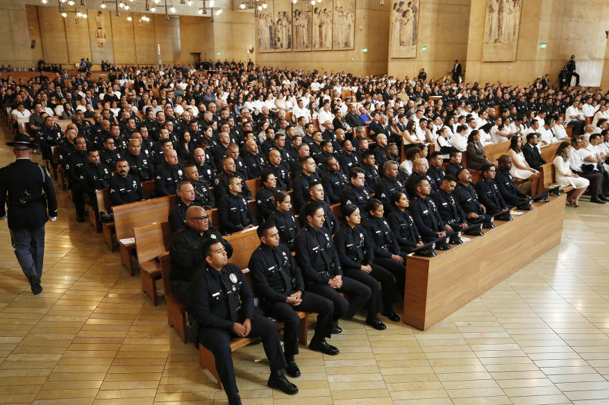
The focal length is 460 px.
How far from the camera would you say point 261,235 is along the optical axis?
13.2 feet

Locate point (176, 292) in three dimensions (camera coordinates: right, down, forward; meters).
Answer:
(-1.11, 0.79, 4.02)

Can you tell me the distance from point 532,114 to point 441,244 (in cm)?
1028

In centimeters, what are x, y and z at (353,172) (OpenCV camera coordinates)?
(63, -38, 596)

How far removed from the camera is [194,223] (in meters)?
4.12

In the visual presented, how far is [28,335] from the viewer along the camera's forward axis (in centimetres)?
412

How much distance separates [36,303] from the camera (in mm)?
4664

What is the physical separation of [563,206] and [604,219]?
5.78 ft

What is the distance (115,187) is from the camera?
613cm

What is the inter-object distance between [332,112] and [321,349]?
34.1 ft

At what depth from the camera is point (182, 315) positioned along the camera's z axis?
4.06 meters

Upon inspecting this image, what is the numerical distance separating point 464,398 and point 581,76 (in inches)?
866

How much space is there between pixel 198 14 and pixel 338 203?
1168 inches

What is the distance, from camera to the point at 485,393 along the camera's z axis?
11.6ft

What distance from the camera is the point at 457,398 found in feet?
11.4

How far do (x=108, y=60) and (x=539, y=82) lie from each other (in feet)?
96.0

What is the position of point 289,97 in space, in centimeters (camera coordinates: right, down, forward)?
(-49, -355, 1575)

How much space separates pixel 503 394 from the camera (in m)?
3.53

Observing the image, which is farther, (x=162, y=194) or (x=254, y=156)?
(x=254, y=156)

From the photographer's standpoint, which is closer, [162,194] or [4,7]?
[162,194]

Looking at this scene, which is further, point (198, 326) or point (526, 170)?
point (526, 170)

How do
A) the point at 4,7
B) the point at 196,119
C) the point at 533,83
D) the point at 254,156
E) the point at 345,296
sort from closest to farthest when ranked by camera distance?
1. the point at 345,296
2. the point at 254,156
3. the point at 196,119
4. the point at 533,83
5. the point at 4,7

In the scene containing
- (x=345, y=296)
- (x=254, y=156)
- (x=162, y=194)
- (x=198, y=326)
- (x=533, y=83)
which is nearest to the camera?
(x=198, y=326)
